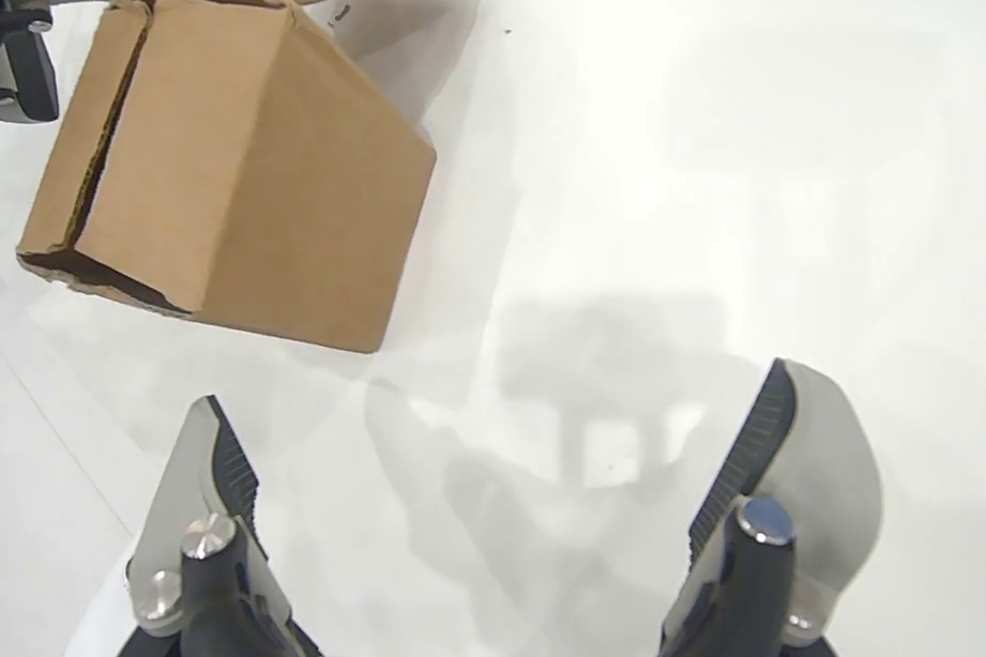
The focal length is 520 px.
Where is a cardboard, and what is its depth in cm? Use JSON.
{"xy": [231, 177], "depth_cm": 11.8}
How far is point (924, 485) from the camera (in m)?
0.134
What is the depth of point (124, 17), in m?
0.133
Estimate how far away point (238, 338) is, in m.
0.212
